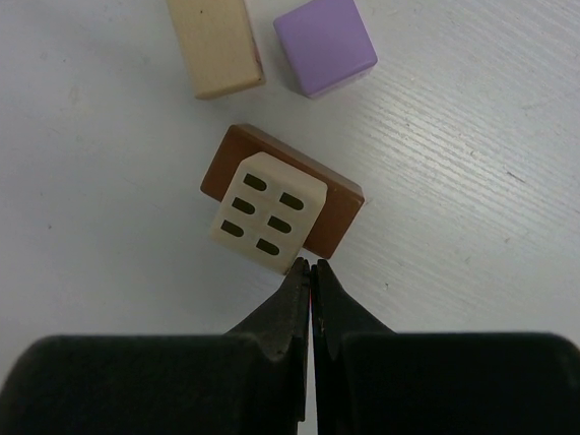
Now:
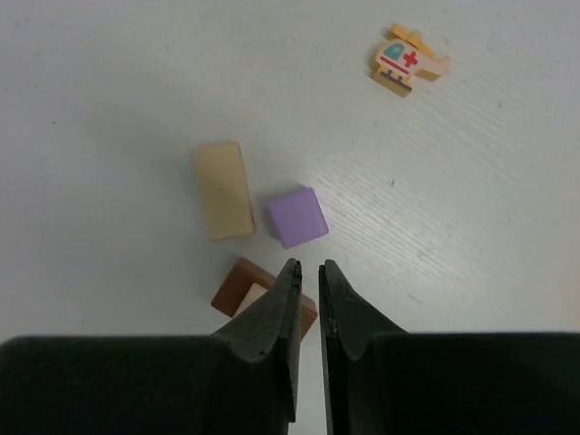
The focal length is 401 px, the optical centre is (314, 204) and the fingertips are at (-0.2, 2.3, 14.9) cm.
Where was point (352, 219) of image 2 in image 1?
[417, 47]
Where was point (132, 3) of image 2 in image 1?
out of view
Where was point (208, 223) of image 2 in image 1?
[189, 68]
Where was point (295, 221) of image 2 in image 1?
[321, 48]
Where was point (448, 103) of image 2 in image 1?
out of view
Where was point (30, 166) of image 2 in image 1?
out of view
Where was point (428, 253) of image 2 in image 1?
[539, 105]
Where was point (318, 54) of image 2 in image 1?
out of view
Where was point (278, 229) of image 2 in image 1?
[296, 65]
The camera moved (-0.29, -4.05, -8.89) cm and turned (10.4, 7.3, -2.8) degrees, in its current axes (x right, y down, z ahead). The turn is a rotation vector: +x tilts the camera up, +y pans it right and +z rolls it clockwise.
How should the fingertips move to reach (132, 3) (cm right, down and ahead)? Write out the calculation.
In image 1: out of view, so can't triangulate
Estimated depth ≈ 25.8 cm
Right of the camera ≈ -11.9 cm
Down from the camera ≈ -13.1 cm
From the fingertips = (right, down, depth) - fingertips = (-11.9, -13.1, 25.8) - (-0.2, 2.3, 14.9) = (-11.7, -15.4, 10.9) cm
Is that point where the fingertips would close? no
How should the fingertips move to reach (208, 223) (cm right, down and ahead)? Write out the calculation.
In image 1: (189, 68)
Lens distortion: small
With the camera's turn undone = (189, 68) rotated by (-10.4, -7.3, 2.8) degrees = (143, 134)
Disparity in y = 134 - 223 = -89 px
Pixels from centre = 134 - 204 = -70 px
Depth = (focal length × move down - pixels from centre × move ahead) / disparity = (401 × (-4.05) - (-70) × (-8.89)) / (-89) = (-1624.05 - 622.3) / (-89) = -2246.35 / (-89) = 25.2 cm
Right of the camera = (x - centre x) × depth / focal length = (208 - 314) × 25.2 / 401 = -6.7 cm
Down from the camera = (y - centre y) × depth / focal length = (223 - 204) × 25.2 / 401 = 1.2 cm
From the fingertips = (right, down, depth) - fingertips = (-6.7, 1.2, 25.2) - (-0.2, 2.3, 14.9) = (-6.5, -1.1, 10.3) cm
Is that point where the fingertips would close? no
